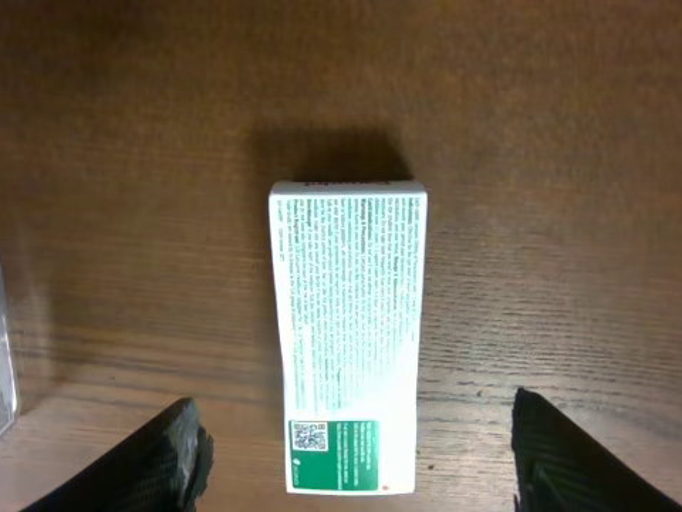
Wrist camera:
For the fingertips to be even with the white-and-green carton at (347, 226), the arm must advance 7 centimeters.
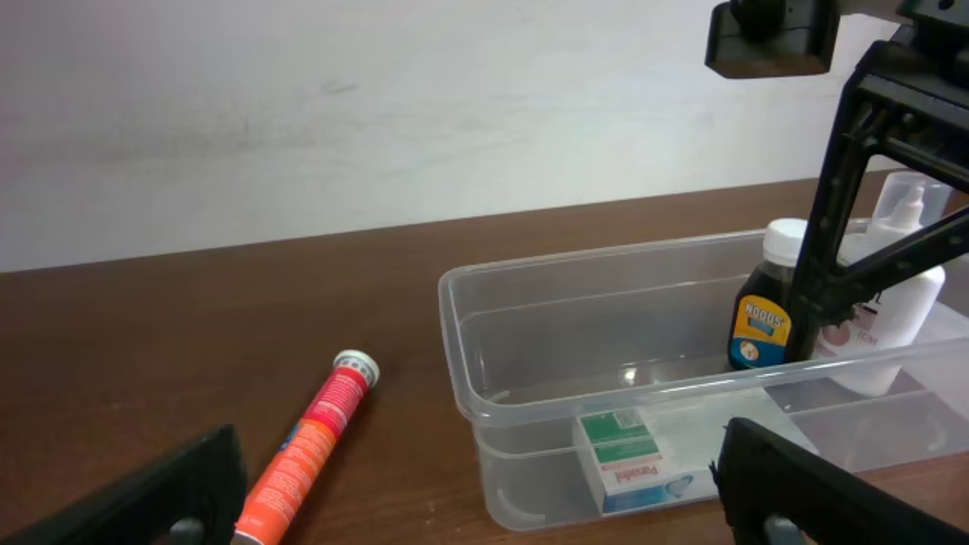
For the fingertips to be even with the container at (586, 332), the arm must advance 22 centimeters.
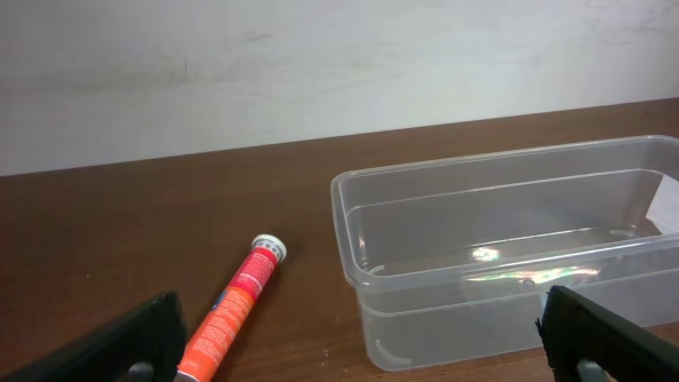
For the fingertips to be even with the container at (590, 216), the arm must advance 25 centimeters.
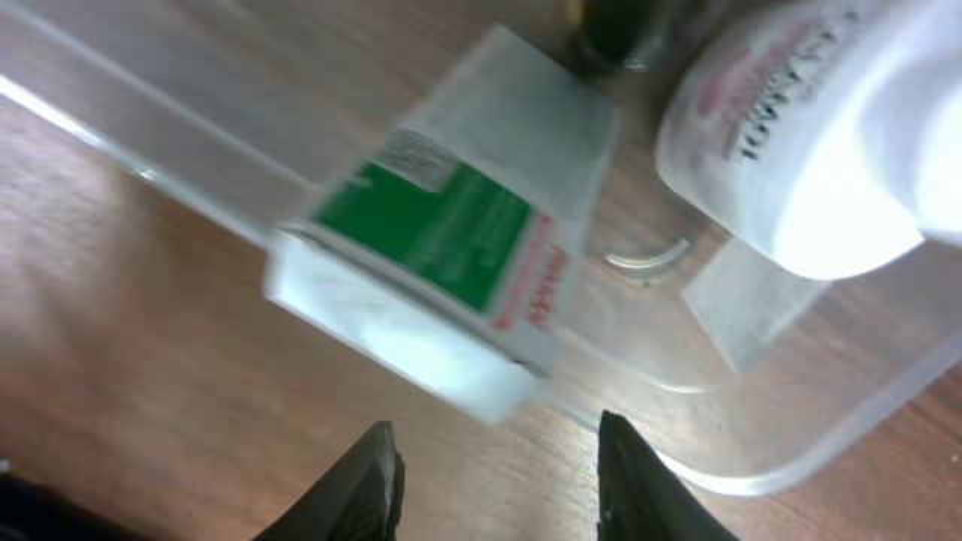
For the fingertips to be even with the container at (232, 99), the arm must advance 14 centimeters.
